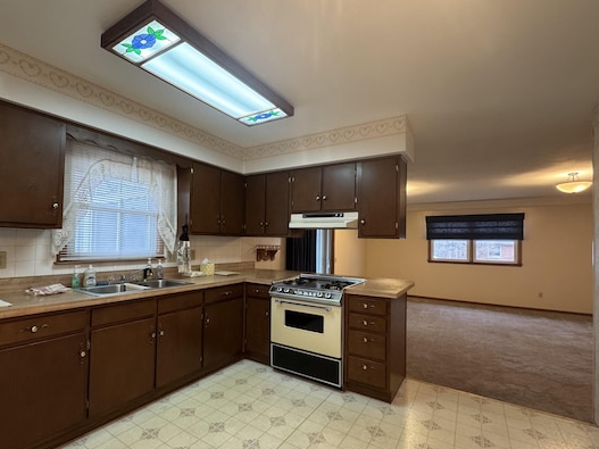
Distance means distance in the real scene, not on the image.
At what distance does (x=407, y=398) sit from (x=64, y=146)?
3.37m

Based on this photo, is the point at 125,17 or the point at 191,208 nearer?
the point at 125,17

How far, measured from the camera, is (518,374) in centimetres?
331

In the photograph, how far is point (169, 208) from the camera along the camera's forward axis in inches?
123

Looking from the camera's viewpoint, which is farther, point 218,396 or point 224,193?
point 224,193

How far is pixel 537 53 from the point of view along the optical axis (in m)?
1.93

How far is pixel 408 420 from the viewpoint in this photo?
2.24 meters

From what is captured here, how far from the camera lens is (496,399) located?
8.72 feet

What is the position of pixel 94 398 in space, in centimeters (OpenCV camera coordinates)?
(-139, 118, 188)

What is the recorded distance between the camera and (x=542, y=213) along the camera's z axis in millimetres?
6737

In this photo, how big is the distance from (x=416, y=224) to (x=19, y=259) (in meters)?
7.76

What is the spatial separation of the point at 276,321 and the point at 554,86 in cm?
291

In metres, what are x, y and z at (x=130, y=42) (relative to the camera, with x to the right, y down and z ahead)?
(-0.95, -1.01, 1.65)

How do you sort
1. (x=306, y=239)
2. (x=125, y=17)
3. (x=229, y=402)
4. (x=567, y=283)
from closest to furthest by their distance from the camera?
(x=125, y=17) → (x=229, y=402) → (x=306, y=239) → (x=567, y=283)

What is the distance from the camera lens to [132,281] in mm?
2672

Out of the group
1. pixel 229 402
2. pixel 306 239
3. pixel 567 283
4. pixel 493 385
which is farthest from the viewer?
pixel 567 283

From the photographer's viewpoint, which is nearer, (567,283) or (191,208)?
(191,208)

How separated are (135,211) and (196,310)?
1.13m

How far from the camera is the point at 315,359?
8.95 ft

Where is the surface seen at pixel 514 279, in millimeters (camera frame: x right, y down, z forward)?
(4694, 1226, 6850)

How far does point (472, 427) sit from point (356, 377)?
0.86 metres

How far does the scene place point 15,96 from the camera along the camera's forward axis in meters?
1.81

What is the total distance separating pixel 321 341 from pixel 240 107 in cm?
216
